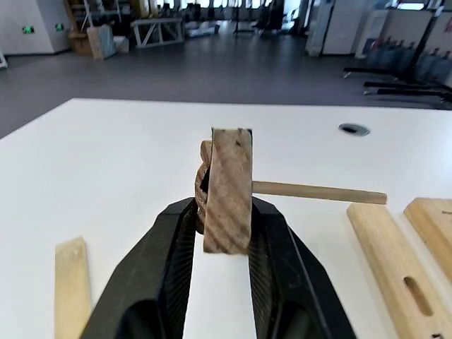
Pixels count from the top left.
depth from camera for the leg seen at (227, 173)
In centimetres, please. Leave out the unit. 8
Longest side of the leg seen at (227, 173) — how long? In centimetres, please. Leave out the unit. 5
